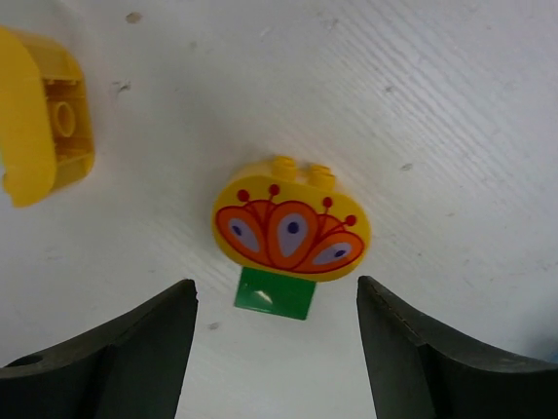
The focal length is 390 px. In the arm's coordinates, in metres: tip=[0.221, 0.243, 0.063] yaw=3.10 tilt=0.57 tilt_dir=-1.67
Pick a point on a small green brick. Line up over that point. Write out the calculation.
Small green brick: at (274, 290)
Where the gripper would land: (276, 277)
Error right in the image ≈ -0.001 m
Error up in the image ≈ -0.007 m
Image right, in the arm's axes = (cos(yaw), sin(yaw)) = (cos(3.10), sin(3.10)) = (-0.999, 0.042)
Image up, in the arm's axes = (-sin(yaw), cos(yaw)) = (-0.042, -0.999)
Move = error right * image right + error up * image up = -0.001 * (-0.999, 0.042) + (-0.007) * (-0.042, -0.999) = (0.001, 0.007) m
Target = tip + move = (0.221, 0.243) + (0.001, 0.007) = (0.222, 0.250) m
Length of the move = sqrt(0.001^2 + 0.007^2) = 0.007 m
Lined up to begin with (within 0.02 m)? 0.007 < 0.02, so yes
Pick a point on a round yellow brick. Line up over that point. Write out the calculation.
Round yellow brick: at (290, 227)
Where the gripper would land: (276, 277)
Error right in the image ≈ 0.006 m
Error up in the image ≈ 0.021 m
Image right, in the arm's axes = (cos(yaw), sin(yaw)) = (cos(3.10), sin(3.10)) = (-0.999, 0.042)
Image up, in the arm's axes = (-sin(yaw), cos(yaw)) = (-0.042, -0.999)
Move = error right * image right + error up * image up = 0.006 * (-0.999, 0.042) + 0.021 * (-0.042, -0.999) = (-0.007, -0.021) m
Target = tip + move = (0.221, 0.243) + (-0.007, -0.021) = (0.214, 0.222) m
Length of the move = sqrt((-0.007)^2 + (-0.021)^2) = 0.022 m
Lined up to begin with (within 0.02 m)? 0.022 >= 0.02, so no
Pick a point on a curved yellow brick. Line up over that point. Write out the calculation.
Curved yellow brick: at (35, 111)
Where the gripper would land: (276, 277)
Error right in the image ≈ -0.081 m
Error up in the image ≈ 0.066 m
Image right, in the arm's axes = (cos(yaw), sin(yaw)) = (cos(3.10), sin(3.10)) = (-0.999, 0.042)
Image up, in the arm's axes = (-sin(yaw), cos(yaw)) = (-0.042, -0.999)
Move = error right * image right + error up * image up = -0.081 * (-0.999, 0.042) + 0.066 * (-0.042, -0.999) = (0.078, -0.069) m
Target = tip + move = (0.221, 0.243) + (0.078, -0.069) = (0.299, 0.174) m
Length of the move = sqrt(0.078^2 + (-0.069)^2) = 0.104 m
Lined up to begin with (within 0.02 m)? 0.104 >= 0.02, so no
